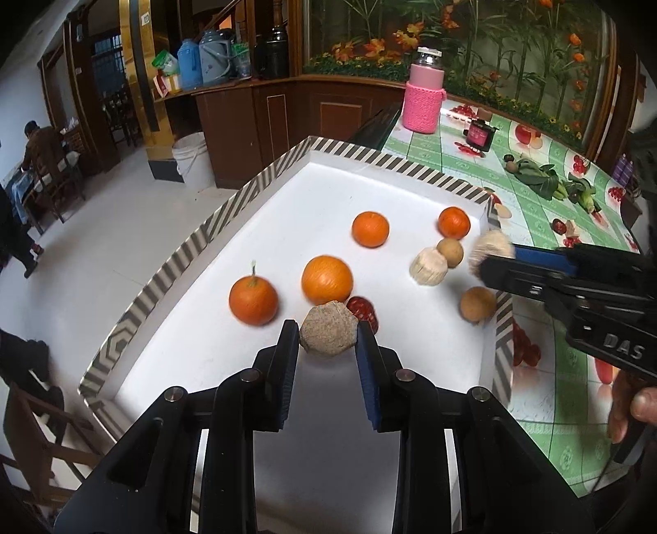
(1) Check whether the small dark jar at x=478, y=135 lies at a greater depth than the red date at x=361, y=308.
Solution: Yes
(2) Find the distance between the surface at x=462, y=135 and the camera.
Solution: The surface at x=462, y=135 sits about 468 millimetres away.
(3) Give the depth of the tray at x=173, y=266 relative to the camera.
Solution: 147 millimetres.
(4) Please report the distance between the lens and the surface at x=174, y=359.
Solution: About 136 millimetres.
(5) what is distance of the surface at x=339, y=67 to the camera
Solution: It's 1022 millimetres away.
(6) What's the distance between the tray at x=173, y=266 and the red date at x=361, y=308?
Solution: Around 127 millimetres, point to point.
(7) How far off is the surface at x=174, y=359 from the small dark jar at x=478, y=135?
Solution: Just about 593 millimetres.
